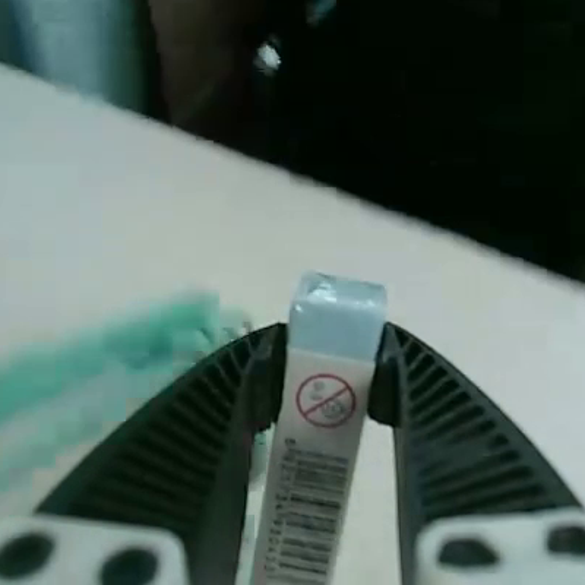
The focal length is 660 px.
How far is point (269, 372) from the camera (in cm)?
12.7
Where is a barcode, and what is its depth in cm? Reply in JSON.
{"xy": [312, 489], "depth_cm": 13.7}
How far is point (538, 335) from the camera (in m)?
0.481
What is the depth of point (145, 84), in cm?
143.0
